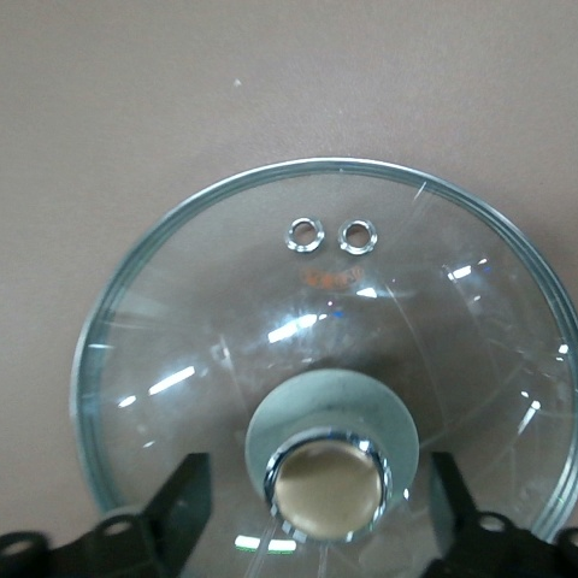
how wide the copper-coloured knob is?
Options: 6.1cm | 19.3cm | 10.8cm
6.1cm
